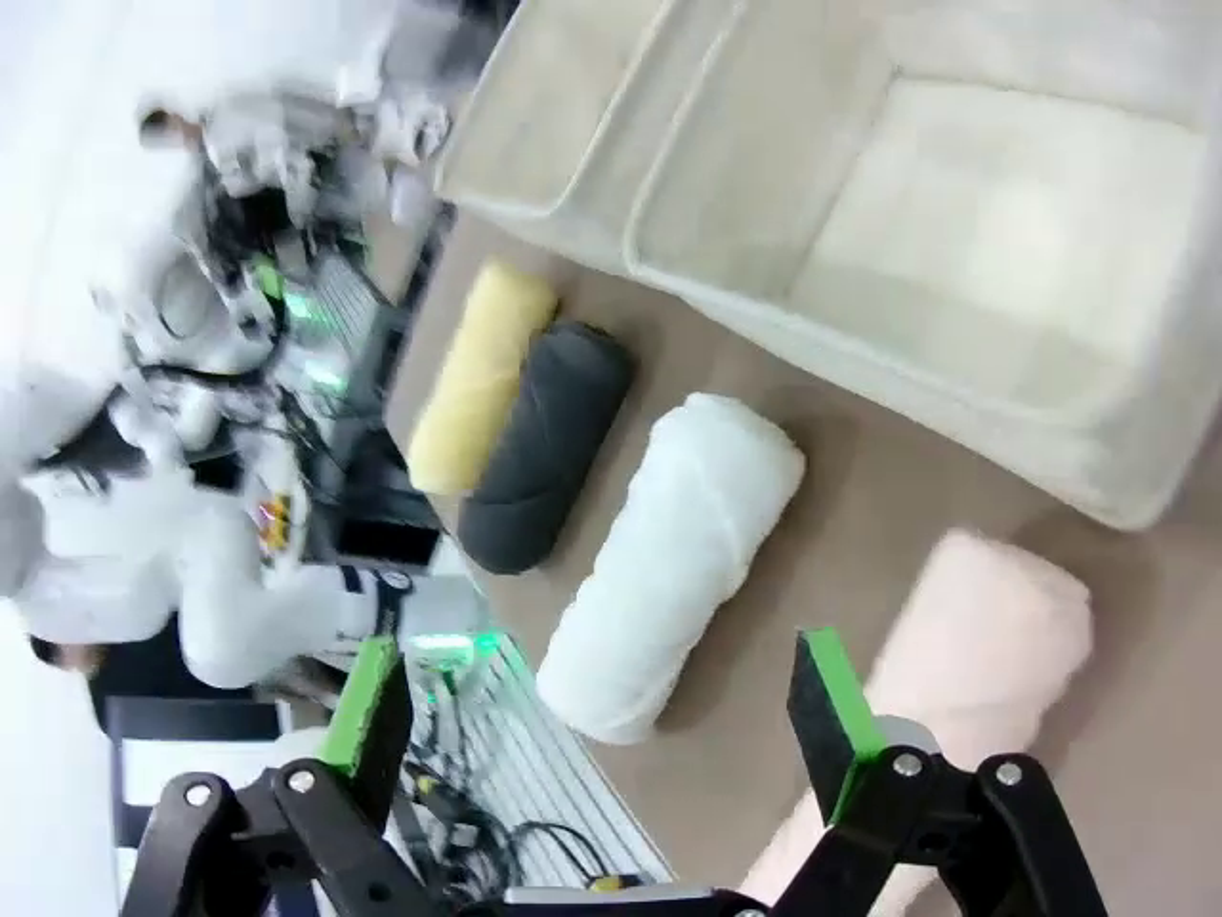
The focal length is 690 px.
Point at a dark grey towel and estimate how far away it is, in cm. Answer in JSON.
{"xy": [579, 371], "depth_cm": 49.2}
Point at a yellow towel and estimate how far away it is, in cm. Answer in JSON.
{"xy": [510, 304], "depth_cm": 59.9}
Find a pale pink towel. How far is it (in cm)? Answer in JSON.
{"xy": [990, 639], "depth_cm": 21.7}
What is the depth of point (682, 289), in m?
0.310
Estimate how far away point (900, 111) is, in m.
0.364
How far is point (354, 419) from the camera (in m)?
1.839
